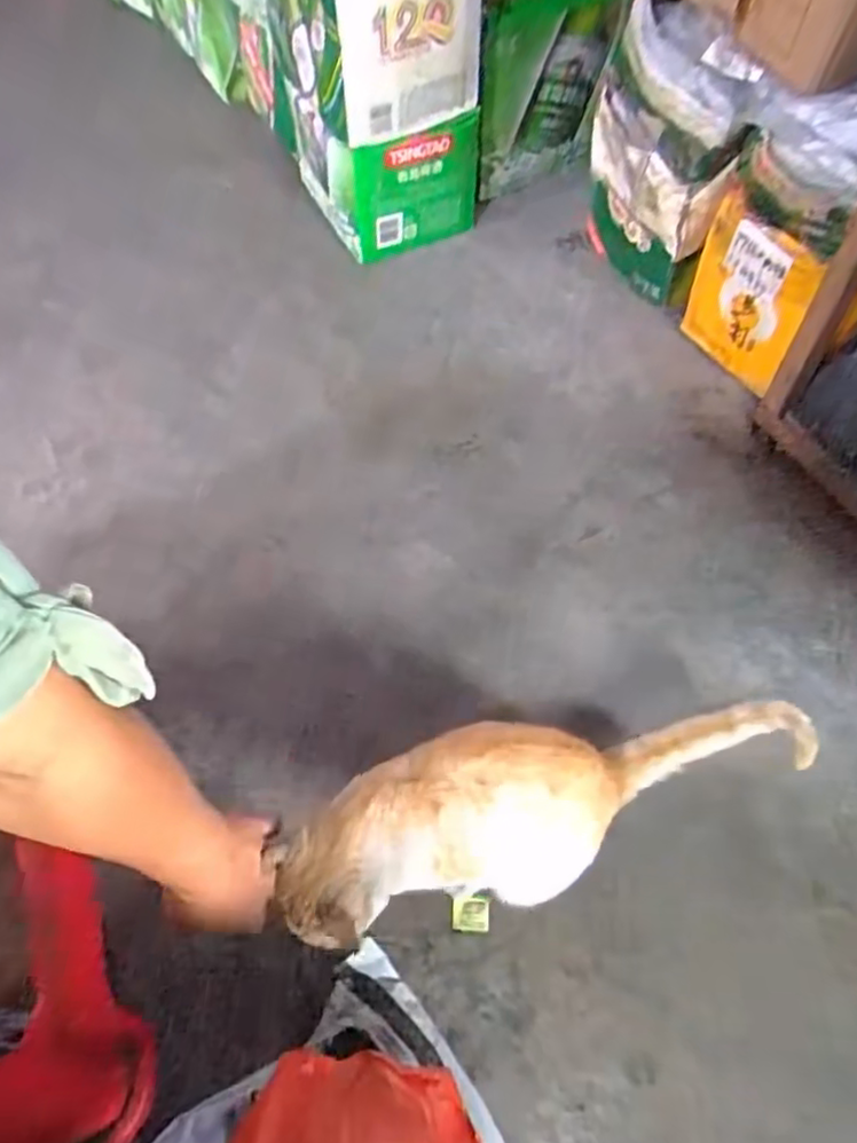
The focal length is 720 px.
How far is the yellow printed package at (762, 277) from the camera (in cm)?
100.9
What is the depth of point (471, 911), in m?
0.711
